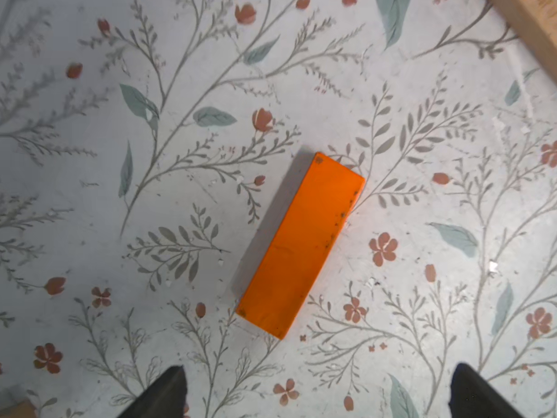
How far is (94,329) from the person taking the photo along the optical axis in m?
0.18

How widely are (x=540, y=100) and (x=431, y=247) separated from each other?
0.09 meters

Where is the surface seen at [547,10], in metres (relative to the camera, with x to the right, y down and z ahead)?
(0.131, -0.090, 0.133)

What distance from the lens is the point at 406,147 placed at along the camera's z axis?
15.8 centimetres

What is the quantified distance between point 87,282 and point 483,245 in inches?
8.59

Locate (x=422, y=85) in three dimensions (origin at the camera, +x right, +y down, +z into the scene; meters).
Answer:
(0.077, -0.062, 0.155)

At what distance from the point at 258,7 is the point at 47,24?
0.11m

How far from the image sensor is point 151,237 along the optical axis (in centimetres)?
17.8

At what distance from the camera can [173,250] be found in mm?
177

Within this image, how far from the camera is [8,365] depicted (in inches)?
7.57

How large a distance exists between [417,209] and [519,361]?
9.8cm

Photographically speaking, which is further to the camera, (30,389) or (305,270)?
(30,389)

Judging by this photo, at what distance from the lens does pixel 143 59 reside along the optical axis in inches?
6.81

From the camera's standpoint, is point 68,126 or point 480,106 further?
point 68,126

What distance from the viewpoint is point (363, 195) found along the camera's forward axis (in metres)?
0.16

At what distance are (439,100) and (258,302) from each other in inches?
5.41

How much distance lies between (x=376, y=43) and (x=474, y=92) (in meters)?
0.06

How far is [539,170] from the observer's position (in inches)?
5.87

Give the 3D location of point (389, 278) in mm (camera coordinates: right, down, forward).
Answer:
(61, 36, 163)

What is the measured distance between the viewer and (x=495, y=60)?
0.15m
